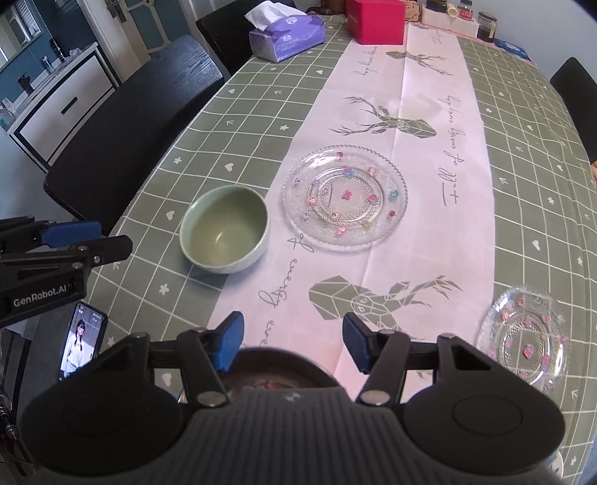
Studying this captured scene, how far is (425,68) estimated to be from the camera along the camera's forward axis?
18.08 inches

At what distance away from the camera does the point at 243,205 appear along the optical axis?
311 mm

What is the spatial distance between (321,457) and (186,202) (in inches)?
15.04

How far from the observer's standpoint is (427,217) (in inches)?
12.30

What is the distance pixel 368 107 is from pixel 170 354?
459mm

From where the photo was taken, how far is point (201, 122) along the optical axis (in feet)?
1.473

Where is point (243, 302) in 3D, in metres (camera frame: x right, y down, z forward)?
(-0.054, 0.055, 0.298)

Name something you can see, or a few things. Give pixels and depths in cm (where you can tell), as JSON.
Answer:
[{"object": "dark dish", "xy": [276, 363]}, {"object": "small plate", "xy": [526, 335], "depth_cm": 23.1}]

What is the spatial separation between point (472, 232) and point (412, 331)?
0.489 feet

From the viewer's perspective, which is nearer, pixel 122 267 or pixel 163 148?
pixel 122 267

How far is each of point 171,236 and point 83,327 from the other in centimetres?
18.8

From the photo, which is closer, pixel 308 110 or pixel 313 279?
pixel 313 279

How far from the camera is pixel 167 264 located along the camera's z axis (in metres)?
0.332

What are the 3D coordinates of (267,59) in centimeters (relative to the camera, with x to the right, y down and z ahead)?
(-6.0, -43.7, 52.7)

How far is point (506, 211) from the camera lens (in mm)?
300

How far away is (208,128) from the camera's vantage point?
440 millimetres

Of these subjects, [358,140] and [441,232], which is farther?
[358,140]

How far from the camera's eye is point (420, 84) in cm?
43.2
